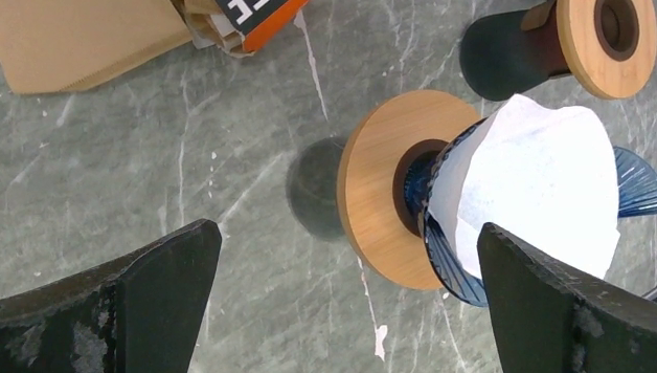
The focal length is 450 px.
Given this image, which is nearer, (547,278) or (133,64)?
(547,278)

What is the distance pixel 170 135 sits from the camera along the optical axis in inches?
13.50

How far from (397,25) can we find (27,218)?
1.095 feet

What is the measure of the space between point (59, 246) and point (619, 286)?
0.64 m

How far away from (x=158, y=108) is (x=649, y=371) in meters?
0.34

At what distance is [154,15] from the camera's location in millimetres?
311

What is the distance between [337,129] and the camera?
1.310 feet

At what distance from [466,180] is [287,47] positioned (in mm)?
253

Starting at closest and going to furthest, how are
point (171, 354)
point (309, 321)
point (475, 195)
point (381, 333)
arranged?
point (171, 354) → point (475, 195) → point (309, 321) → point (381, 333)

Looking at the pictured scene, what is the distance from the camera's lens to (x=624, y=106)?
579 mm

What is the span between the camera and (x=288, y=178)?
38.1 centimetres

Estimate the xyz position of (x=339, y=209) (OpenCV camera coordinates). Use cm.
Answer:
(0.7, 1.2, 25.3)

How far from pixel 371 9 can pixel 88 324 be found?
0.39 metres

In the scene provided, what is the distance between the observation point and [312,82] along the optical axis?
38.9cm

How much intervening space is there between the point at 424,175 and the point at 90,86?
23.0 centimetres

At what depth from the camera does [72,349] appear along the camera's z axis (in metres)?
0.08

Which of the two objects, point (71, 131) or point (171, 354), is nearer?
point (171, 354)

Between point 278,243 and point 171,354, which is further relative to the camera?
point 278,243

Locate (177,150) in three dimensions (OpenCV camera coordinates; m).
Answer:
(-0.111, -0.027, 0.345)

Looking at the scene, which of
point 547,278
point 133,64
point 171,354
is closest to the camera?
point 547,278

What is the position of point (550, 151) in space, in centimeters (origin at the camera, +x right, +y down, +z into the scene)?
(9.5, -1.5, 18.5)

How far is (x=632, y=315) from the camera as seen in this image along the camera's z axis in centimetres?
7.0

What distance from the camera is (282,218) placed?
0.38m
